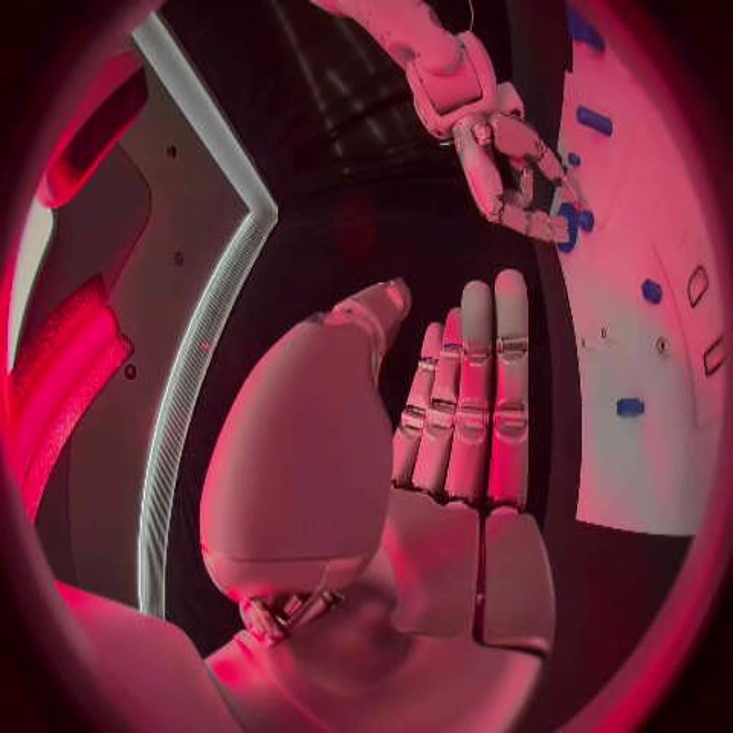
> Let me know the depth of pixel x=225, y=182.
970 millimetres from the camera.
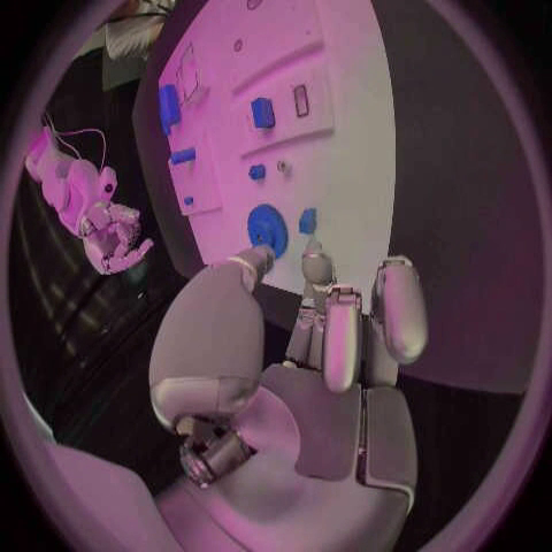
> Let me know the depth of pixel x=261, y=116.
113 millimetres from the camera.
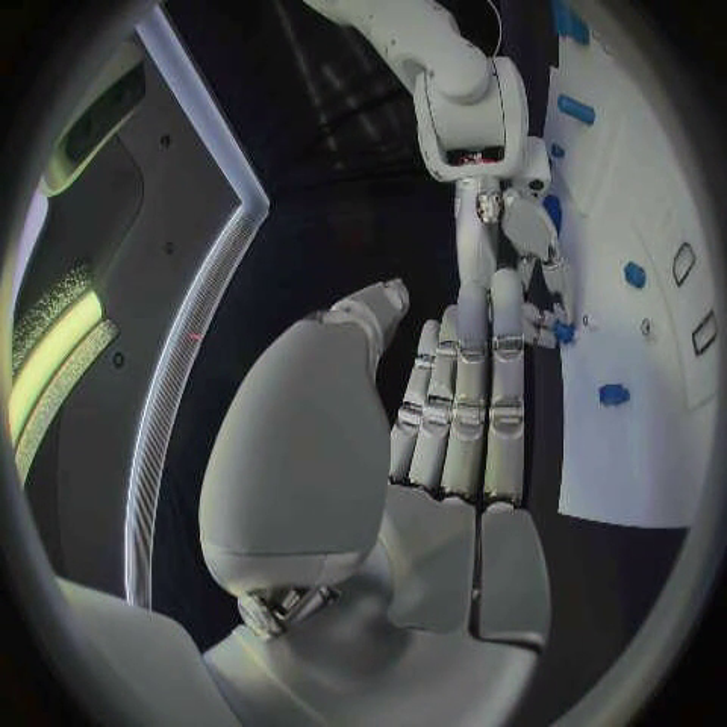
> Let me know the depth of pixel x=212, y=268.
1037 millimetres from the camera.
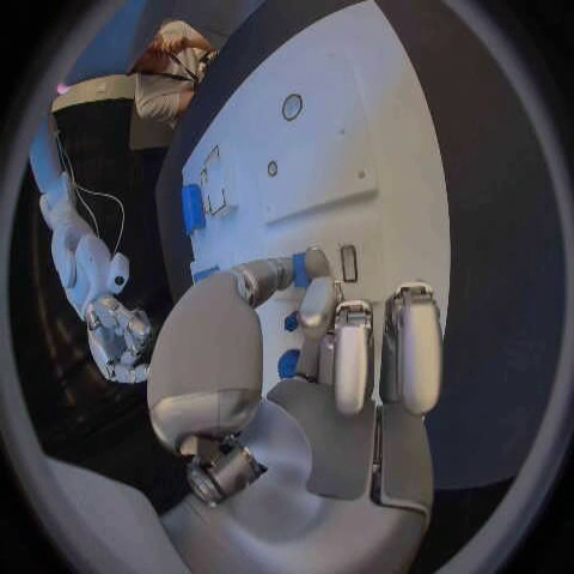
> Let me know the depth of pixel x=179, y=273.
399 millimetres from the camera.
